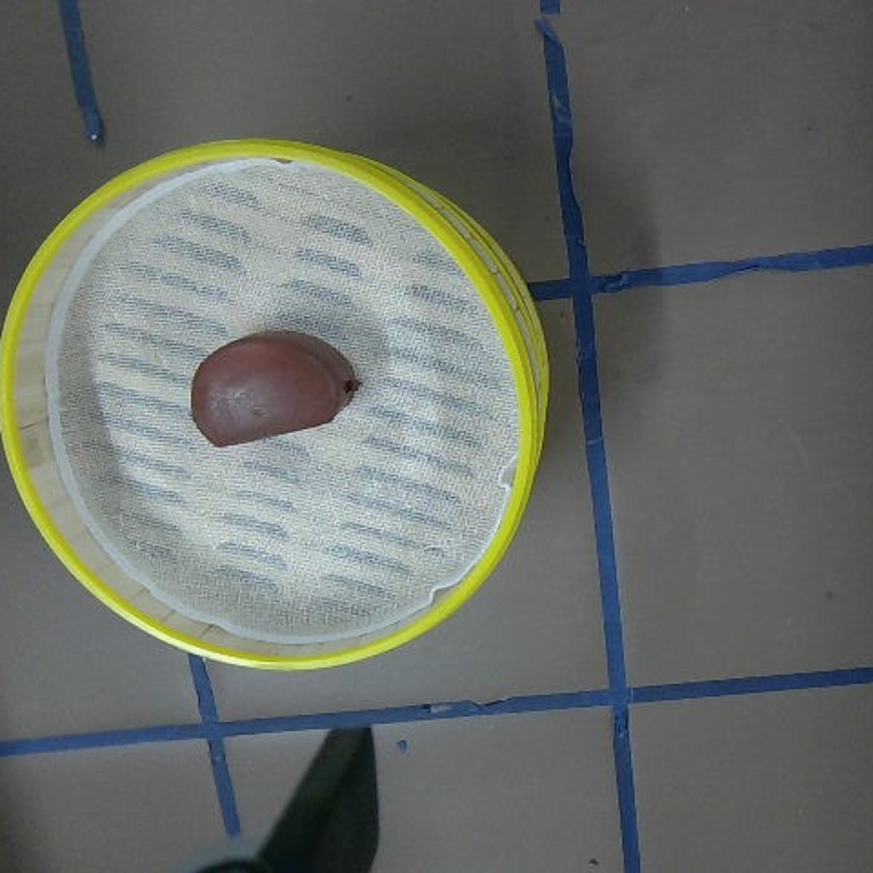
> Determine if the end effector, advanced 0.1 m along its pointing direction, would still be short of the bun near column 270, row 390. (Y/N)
Y
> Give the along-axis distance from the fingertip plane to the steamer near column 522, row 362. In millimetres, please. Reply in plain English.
Projected onto the approach axis, the distance from the fingertips to the steamer near column 522, row 362 comes to 185 mm.
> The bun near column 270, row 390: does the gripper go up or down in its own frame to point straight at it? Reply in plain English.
For pointing at the bun near column 270, row 390, the required vertical shift in the tool frame is up.
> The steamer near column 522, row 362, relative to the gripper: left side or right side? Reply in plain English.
From the hand's current position, the steamer near column 522, row 362 is to the left.
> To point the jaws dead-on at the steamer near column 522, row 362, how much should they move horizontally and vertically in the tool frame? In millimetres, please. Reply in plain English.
The in-plane displacement from the gripper axis to the steamer near column 522, row 362 amounts to 29 mm left and 67 mm up.
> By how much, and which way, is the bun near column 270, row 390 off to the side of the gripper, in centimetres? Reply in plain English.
The left/right displacement of the bun near column 270, row 390 relative to the tool tip is 13.4 cm left.
